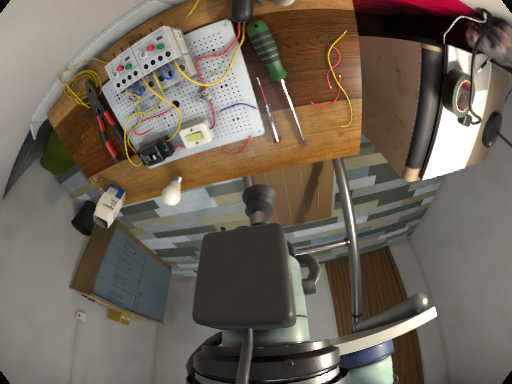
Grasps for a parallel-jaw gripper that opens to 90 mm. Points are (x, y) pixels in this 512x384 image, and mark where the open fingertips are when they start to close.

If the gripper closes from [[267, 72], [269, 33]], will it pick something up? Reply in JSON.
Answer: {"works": false, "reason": "too_narrow"}

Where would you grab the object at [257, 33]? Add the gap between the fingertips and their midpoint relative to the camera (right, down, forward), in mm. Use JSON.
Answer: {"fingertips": [[252, 55], [281, 44]], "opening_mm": 55, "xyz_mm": [19, -242, 257]}

